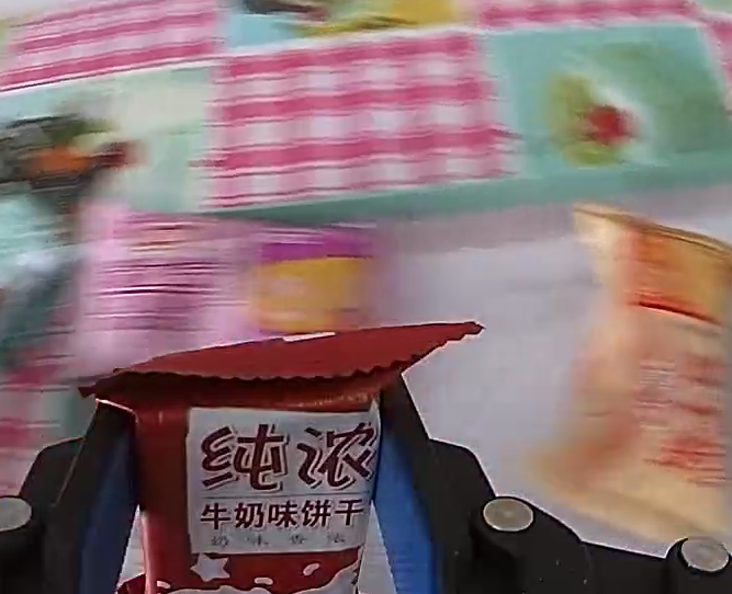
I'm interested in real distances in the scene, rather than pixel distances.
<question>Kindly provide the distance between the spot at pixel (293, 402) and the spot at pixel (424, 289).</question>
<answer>14.1 centimeters</answer>
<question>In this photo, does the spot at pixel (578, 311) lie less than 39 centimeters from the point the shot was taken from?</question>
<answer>yes</answer>
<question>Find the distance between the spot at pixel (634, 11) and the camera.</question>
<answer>30.6 centimeters</answer>
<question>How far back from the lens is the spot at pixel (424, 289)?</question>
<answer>23.7 centimeters</answer>
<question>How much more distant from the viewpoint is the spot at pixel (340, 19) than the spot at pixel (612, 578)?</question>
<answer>23.5 centimeters</answer>
